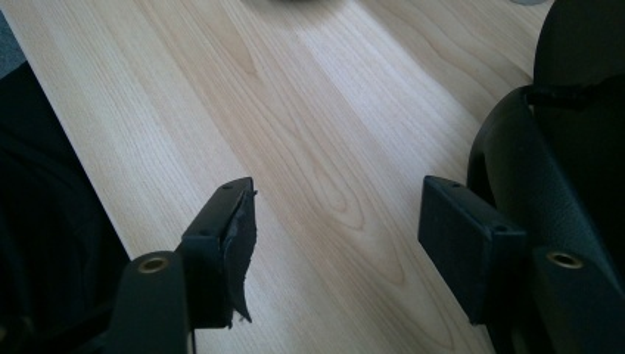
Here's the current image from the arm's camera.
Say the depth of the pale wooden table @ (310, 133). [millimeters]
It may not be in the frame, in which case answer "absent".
198 millimetres

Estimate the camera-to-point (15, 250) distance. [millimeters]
240 millimetres

